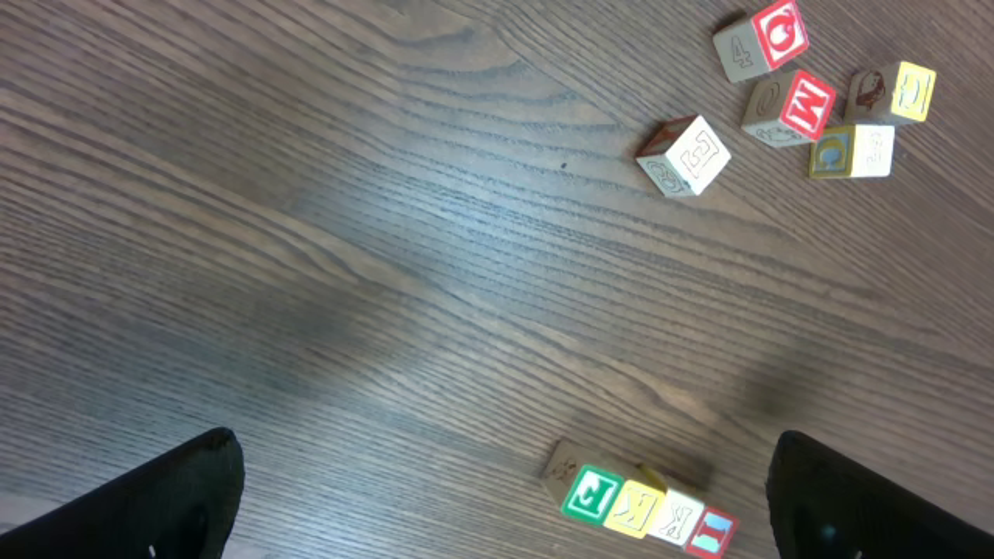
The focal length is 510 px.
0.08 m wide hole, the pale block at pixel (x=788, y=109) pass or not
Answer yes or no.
yes

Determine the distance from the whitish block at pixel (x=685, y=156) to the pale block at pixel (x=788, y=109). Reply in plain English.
Just about 0.070 m.

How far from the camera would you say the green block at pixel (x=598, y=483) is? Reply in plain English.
Looks like 0.271 m.

